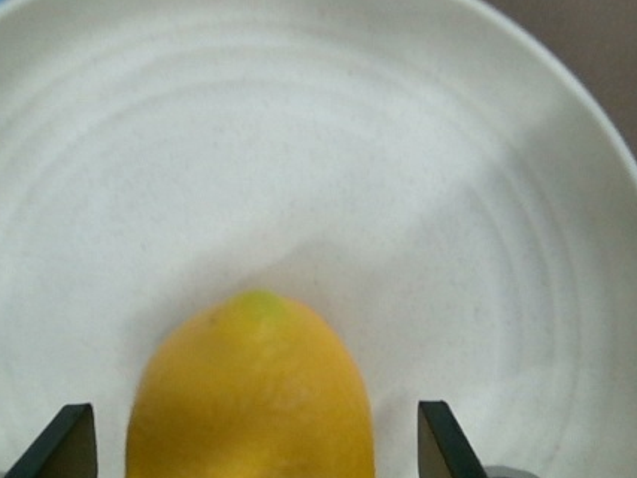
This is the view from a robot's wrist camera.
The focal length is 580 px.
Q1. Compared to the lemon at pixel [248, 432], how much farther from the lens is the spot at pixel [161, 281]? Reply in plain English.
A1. The extra depth of the spot at pixel [161, 281] over the lemon at pixel [248, 432] is 0.030 m.

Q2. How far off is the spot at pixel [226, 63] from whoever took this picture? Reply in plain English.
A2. The range from the camera to the spot at pixel [226, 63] is 0.148 m.

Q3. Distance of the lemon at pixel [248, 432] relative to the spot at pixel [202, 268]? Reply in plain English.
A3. Going straight from the spot at pixel [202, 268] to the lemon at pixel [248, 432] covers 0.049 m.

